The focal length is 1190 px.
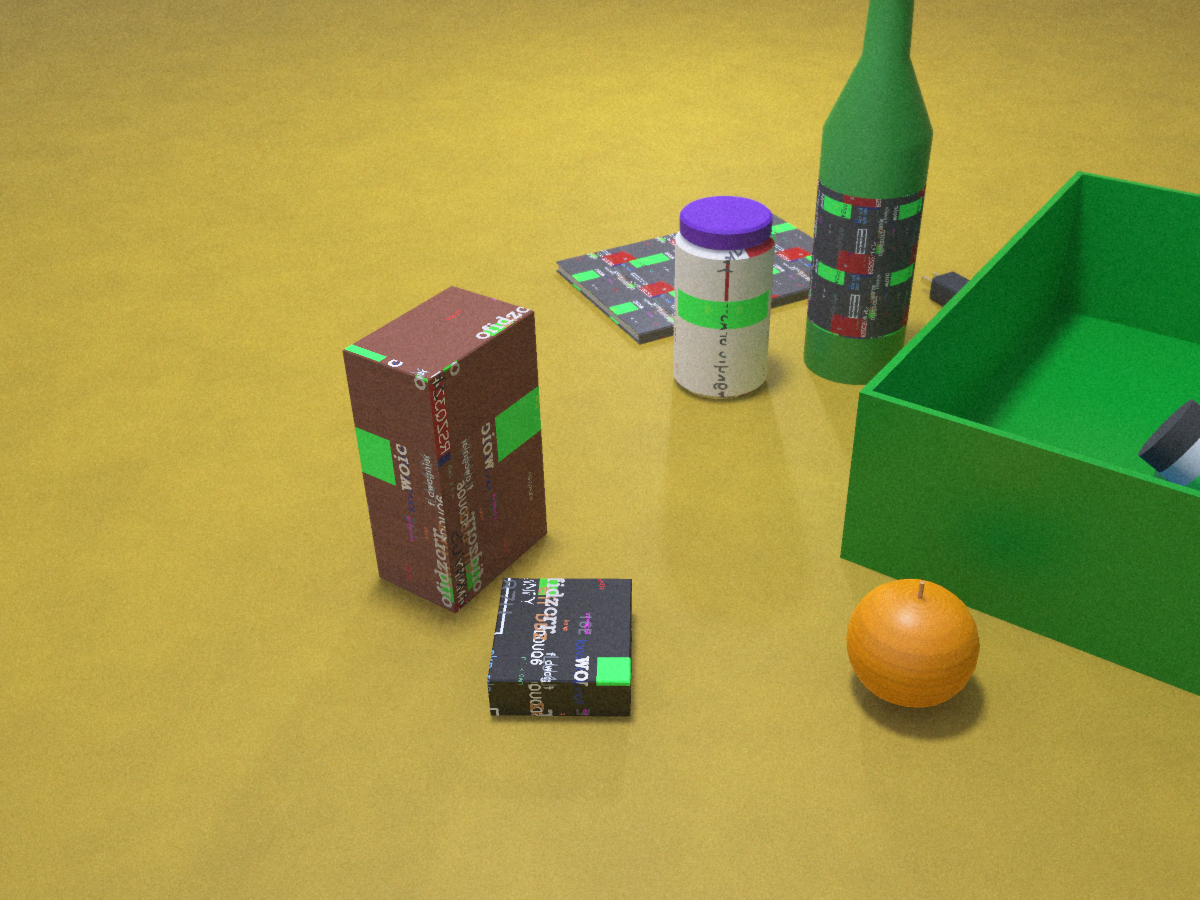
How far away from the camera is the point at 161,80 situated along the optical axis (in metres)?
1.597

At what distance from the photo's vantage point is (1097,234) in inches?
37.41

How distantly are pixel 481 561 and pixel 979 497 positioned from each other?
287 millimetres

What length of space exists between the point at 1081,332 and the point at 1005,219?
9.23 inches

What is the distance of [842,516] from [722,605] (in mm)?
120

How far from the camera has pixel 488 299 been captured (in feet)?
2.259

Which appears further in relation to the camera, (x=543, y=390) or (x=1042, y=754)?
(x=543, y=390)

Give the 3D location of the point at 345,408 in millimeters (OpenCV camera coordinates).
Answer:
(-191, -31, 898)

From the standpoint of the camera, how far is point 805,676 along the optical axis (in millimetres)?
656

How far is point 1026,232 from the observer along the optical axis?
848 mm

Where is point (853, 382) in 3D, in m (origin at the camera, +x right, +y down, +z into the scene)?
(0.193, -0.051, 0.909)

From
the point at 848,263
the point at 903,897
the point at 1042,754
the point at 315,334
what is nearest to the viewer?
the point at 903,897

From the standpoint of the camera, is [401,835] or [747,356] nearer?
[401,835]

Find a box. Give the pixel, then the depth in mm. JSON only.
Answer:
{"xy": [450, 443], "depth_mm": 648}

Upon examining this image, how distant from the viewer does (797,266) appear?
41.79 inches

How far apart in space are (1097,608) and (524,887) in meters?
0.341

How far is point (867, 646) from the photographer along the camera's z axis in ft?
2.009

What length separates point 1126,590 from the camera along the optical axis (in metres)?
0.633
